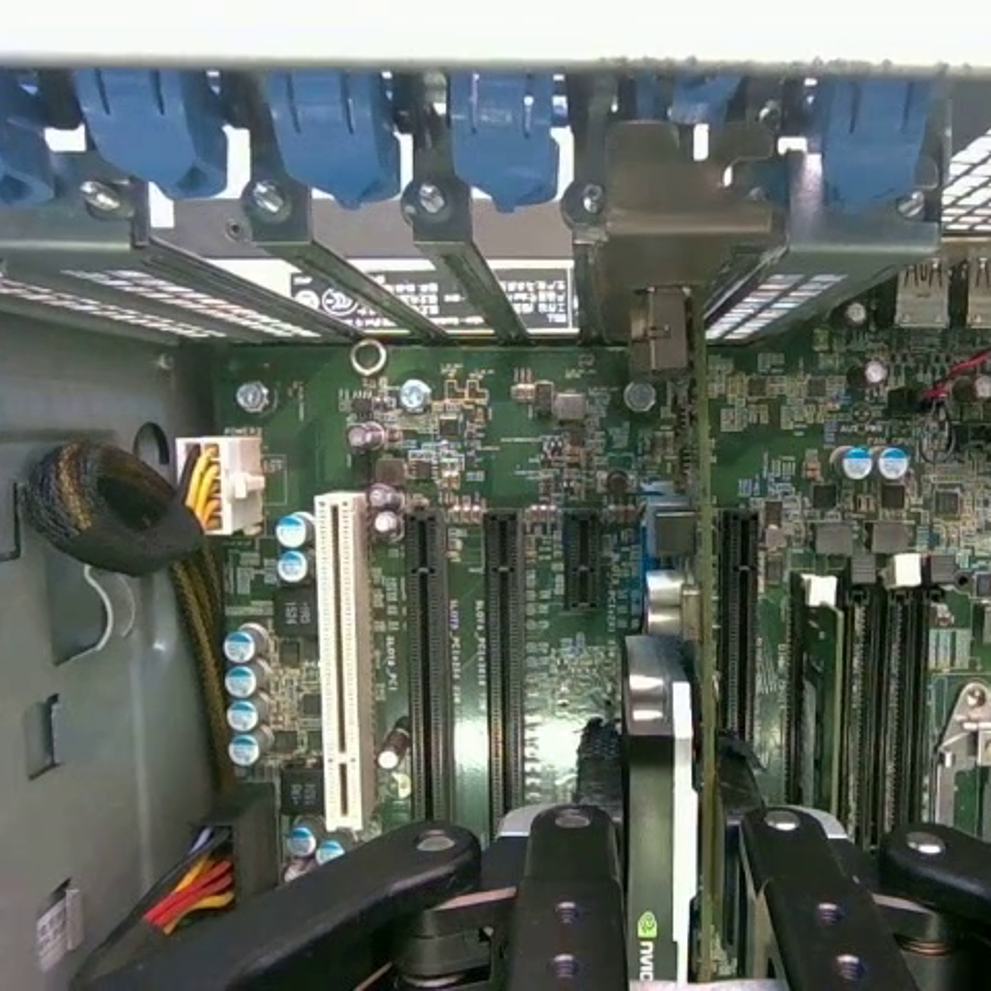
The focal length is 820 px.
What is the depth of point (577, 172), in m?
0.10
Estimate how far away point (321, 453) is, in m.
0.21
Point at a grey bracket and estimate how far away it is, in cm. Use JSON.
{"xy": [663, 207], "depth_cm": 10.2}
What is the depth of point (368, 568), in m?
0.21
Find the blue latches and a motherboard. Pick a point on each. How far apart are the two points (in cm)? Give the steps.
Blue latches: at (333, 124), depth ≈ 8.8 cm
Motherboard: at (519, 411), depth ≈ 21.3 cm
Offset across the image ≈ 1.8 cm
Depth offset = 21.3 - 8.8 = 12.5 cm
Straight-line distance = √(offset across the image² + depth offset²) = √(1.8² + 12.5²) = 12.6 cm
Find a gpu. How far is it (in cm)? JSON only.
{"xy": [657, 721], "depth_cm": 13.2}
